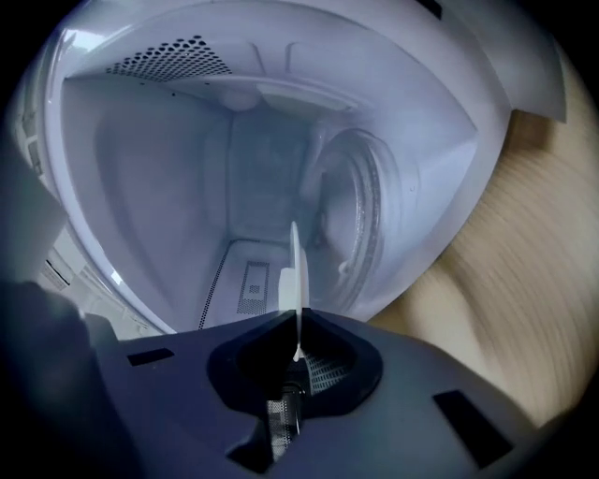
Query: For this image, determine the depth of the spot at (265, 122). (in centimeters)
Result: The spot at (265, 122) sits about 23.0 centimeters away.
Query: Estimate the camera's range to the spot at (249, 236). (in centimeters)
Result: I'd say 35.3 centimeters.
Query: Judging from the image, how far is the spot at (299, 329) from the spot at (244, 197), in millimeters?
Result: Estimated: 302 millimeters.
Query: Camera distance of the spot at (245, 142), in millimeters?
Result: Looks like 248 millimeters.
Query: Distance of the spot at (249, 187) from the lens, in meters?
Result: Estimated at 0.302 meters.
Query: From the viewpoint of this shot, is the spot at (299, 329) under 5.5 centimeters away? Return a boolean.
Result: false
